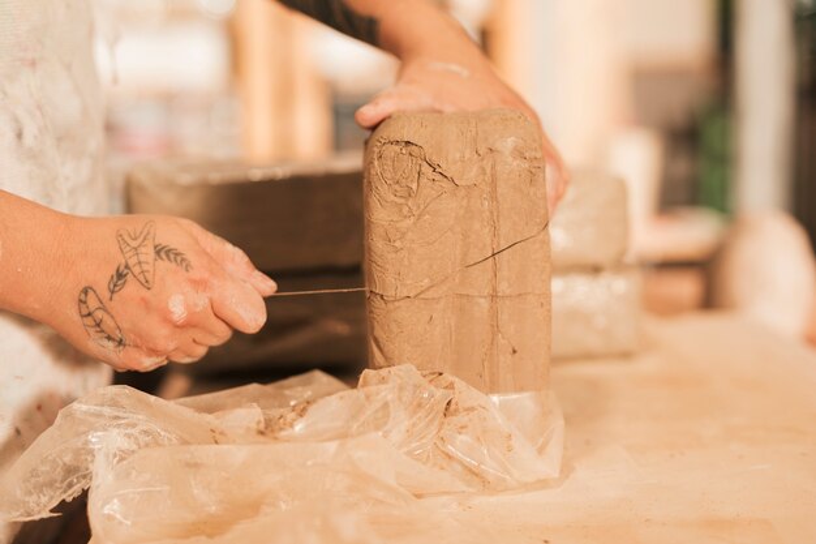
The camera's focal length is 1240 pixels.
Question: the clay block seen at (459, 247) broader than 0.084 m
Answer: Yes

